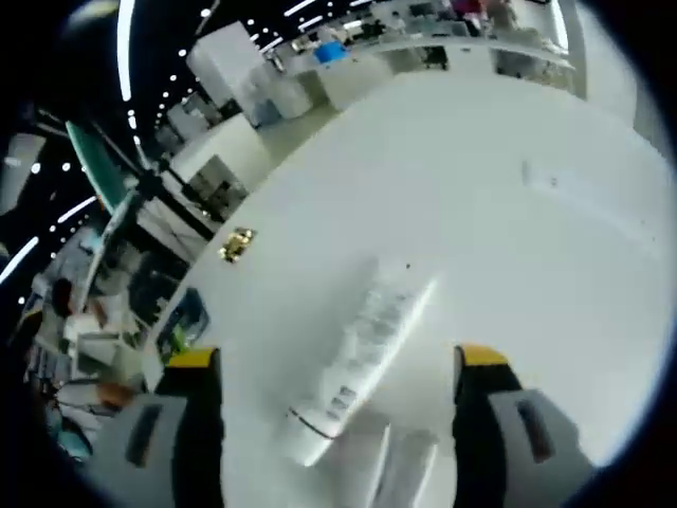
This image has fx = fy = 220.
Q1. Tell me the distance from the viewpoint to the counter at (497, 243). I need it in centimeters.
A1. 16.8 centimeters

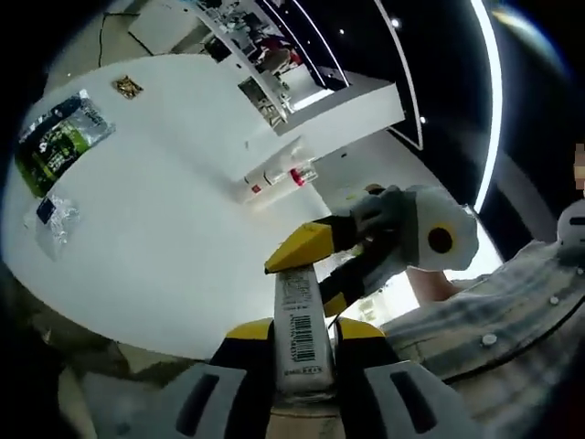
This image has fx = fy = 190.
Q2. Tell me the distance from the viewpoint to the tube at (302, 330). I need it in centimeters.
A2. 8.4 centimeters

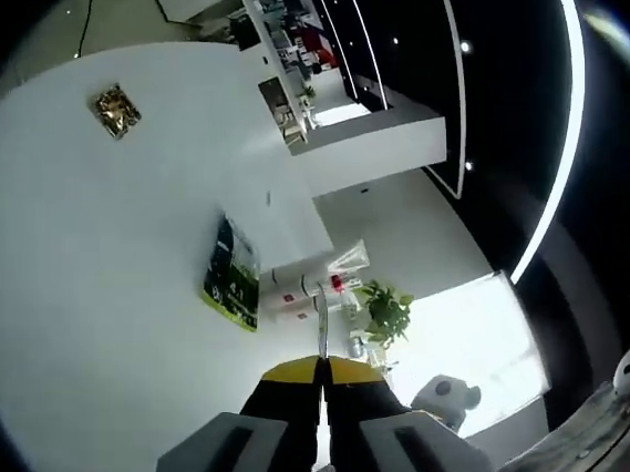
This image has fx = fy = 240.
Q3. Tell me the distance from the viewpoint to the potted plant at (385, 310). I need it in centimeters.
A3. 111.0 centimeters

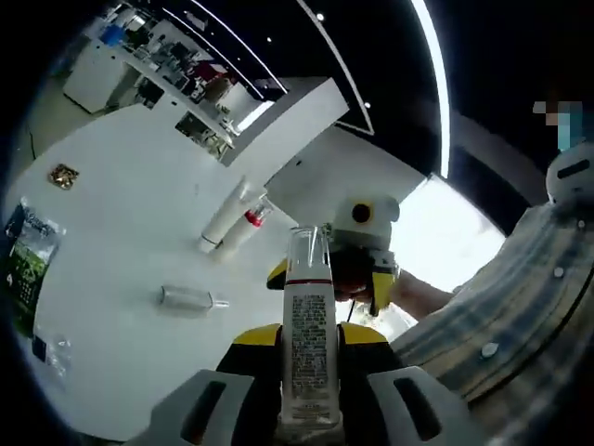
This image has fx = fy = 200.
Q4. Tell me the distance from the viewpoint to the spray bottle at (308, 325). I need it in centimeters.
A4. 9.1 centimeters

